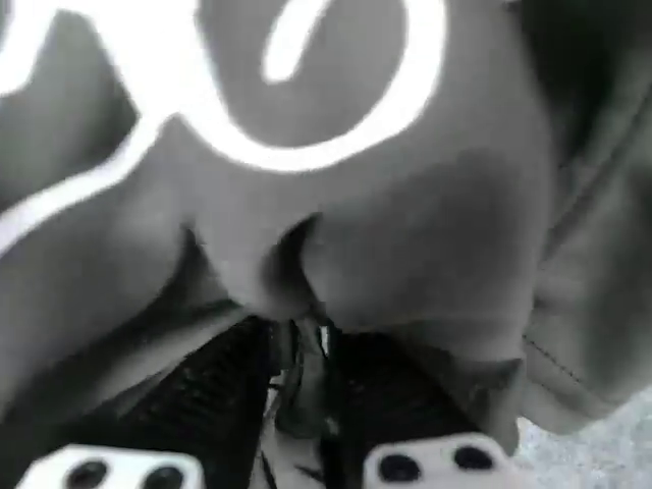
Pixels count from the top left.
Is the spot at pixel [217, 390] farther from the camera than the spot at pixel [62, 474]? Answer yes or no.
yes
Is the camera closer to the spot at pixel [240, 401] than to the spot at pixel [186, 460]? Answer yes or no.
no
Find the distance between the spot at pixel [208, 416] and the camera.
3.4 in
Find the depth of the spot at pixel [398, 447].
2.9 in
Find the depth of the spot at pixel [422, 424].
3.3 in
